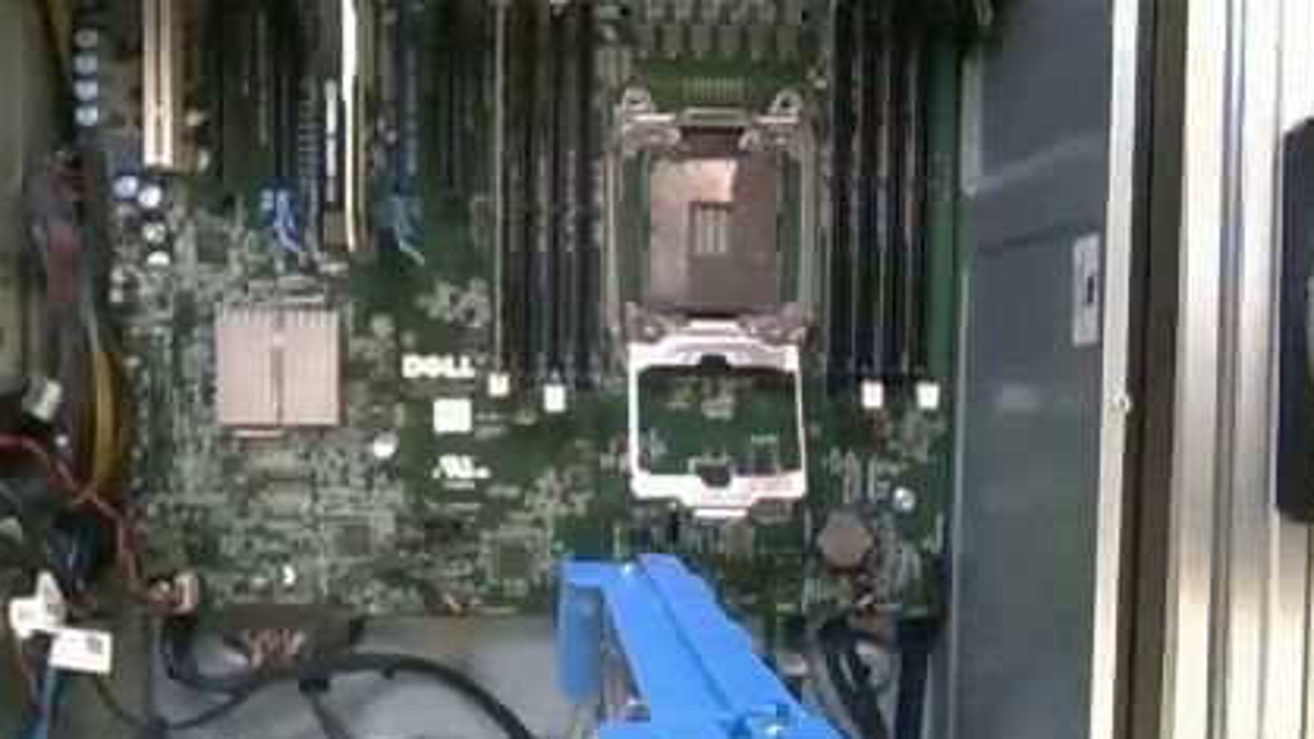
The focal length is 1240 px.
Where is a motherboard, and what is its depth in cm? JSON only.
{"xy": [526, 146], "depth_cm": 44.7}
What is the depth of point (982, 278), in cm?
43.6
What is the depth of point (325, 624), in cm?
46.4
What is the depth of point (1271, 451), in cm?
49.7
